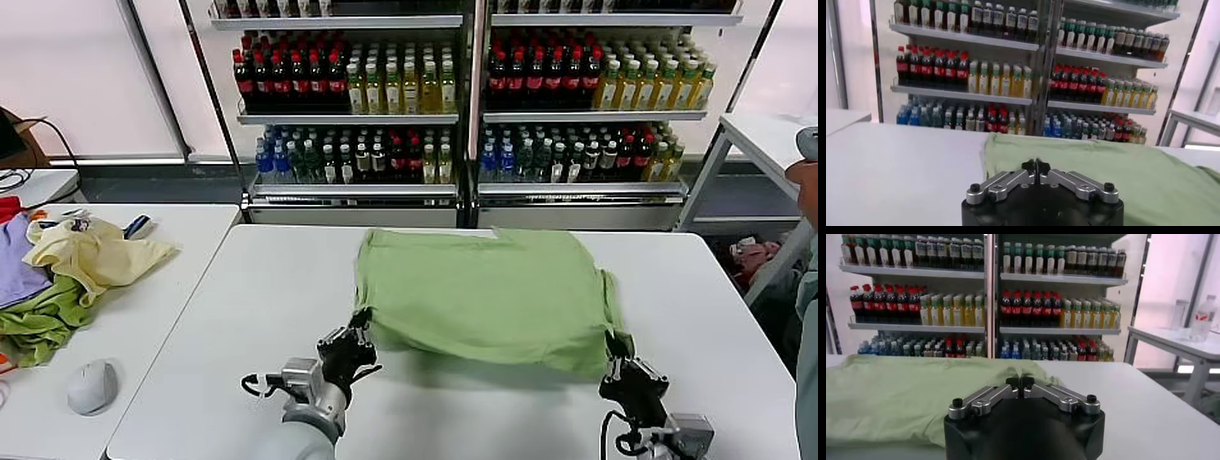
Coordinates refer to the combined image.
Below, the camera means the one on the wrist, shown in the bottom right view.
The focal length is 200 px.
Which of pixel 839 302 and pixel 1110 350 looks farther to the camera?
pixel 839 302

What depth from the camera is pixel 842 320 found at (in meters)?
1.99

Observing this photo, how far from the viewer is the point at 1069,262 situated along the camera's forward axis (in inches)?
54.40

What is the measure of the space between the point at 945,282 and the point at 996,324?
0.63 m

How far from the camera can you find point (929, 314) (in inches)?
54.08

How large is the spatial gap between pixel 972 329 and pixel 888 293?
1.952 ft

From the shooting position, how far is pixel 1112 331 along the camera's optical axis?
4.814 feet

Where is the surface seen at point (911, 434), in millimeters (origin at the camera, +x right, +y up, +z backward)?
(-174, -130, -308)

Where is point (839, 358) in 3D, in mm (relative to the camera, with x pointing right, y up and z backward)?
(-531, -27, -578)

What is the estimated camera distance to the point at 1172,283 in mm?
2039

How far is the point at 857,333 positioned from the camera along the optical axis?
6.645 feet

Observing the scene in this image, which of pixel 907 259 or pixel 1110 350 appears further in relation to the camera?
pixel 1110 350

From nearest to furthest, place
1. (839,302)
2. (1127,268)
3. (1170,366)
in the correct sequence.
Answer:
1. (1127,268)
2. (839,302)
3. (1170,366)

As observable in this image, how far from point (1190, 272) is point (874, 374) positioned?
2655mm

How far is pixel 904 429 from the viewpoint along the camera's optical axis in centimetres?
32.2

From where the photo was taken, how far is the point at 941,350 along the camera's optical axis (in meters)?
1.44

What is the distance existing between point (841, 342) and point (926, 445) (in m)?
2.45
